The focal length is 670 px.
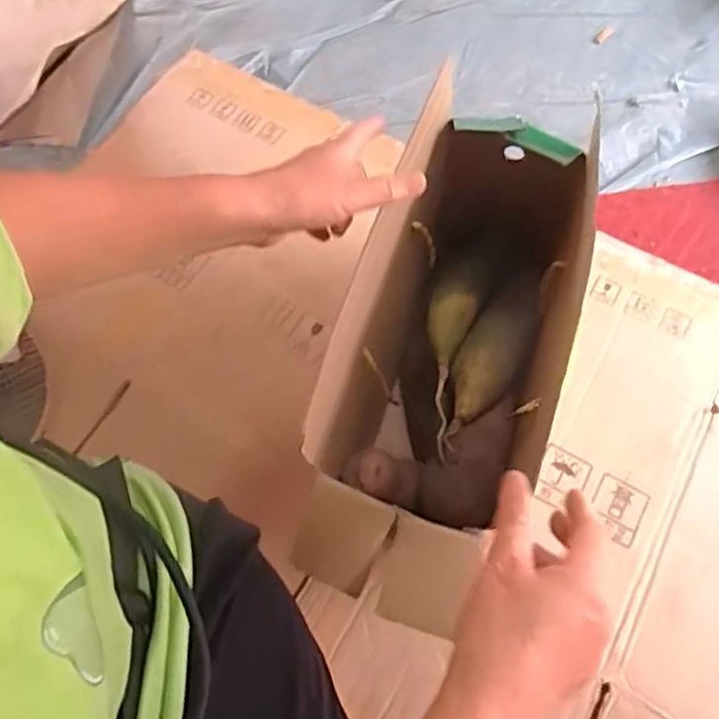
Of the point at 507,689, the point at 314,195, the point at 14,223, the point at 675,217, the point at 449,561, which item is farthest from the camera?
the point at 675,217

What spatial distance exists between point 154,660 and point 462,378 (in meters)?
0.370

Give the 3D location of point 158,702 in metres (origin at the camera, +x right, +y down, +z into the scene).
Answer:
(-0.099, 0.170, 0.376)

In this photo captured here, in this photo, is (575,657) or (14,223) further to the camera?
(14,223)

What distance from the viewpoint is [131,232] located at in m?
0.402

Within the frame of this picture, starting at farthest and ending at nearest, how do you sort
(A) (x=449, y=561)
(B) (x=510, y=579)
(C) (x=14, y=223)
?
1. (A) (x=449, y=561)
2. (C) (x=14, y=223)
3. (B) (x=510, y=579)

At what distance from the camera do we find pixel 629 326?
80.9 cm

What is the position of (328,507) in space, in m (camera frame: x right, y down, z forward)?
(-0.020, 0.104, 0.510)

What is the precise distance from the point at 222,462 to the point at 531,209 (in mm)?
457

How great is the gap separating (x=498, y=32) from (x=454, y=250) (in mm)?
467

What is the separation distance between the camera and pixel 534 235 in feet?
2.477

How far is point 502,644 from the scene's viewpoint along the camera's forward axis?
32.1 centimetres

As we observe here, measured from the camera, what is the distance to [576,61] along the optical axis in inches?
38.68

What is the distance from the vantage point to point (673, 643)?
0.698 meters

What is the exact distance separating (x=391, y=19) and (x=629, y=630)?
0.932m

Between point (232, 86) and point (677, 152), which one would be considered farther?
point (232, 86)

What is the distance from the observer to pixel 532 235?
75.6 cm

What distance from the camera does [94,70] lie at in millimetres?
1090

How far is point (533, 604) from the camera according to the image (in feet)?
1.093

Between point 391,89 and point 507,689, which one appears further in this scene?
point 391,89

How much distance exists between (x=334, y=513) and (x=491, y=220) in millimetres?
405

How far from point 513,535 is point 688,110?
0.842 metres

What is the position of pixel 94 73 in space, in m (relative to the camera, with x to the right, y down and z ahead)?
(-0.434, -0.476, 1.094)
